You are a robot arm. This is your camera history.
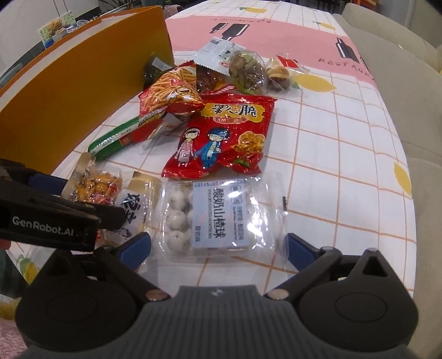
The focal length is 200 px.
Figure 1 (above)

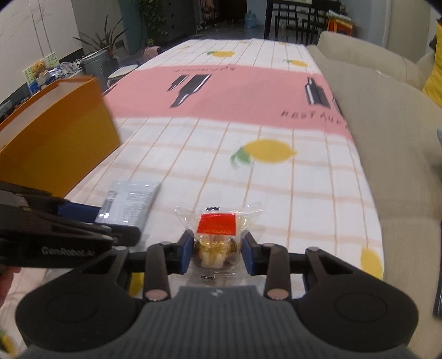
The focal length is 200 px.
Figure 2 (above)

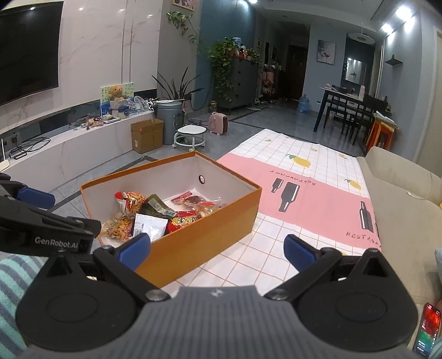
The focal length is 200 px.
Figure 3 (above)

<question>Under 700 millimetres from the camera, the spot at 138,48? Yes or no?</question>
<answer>no</answer>
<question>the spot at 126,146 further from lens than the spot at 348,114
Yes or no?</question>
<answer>no</answer>
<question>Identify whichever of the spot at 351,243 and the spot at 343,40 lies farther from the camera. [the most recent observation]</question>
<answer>spot at 343,40</answer>
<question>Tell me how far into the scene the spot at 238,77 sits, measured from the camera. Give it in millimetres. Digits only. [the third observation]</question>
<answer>2884</answer>
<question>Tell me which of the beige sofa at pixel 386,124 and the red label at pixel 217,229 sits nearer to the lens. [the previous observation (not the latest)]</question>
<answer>red label</answer>
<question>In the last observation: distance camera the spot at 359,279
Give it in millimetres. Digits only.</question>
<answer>55</answer>
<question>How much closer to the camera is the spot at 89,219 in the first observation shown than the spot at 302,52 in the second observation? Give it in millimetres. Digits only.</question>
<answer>470</answer>
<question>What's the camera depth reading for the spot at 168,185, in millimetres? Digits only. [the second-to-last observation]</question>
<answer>222</answer>
